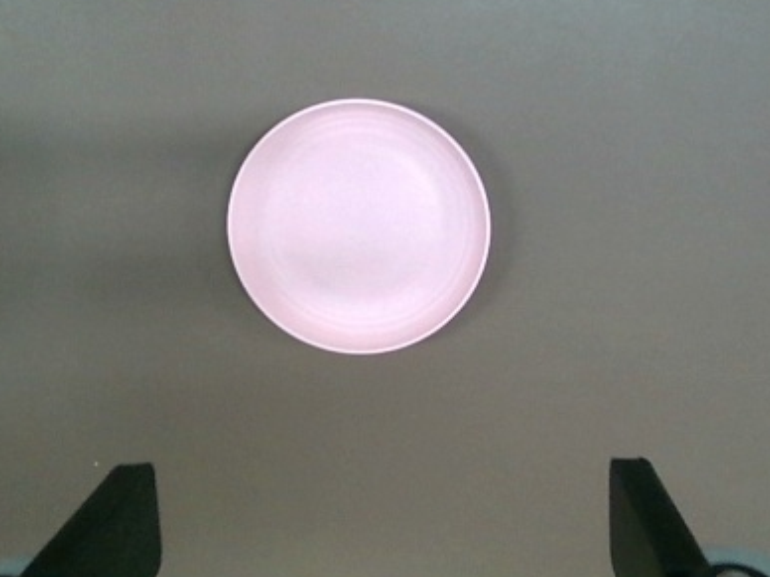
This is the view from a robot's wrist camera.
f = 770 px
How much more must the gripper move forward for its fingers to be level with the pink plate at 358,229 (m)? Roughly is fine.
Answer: ~0.43 metres
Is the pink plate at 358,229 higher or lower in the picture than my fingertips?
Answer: higher
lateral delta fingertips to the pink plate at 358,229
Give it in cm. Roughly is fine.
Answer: 4 centimetres to the left
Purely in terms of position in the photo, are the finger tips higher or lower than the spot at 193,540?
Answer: higher
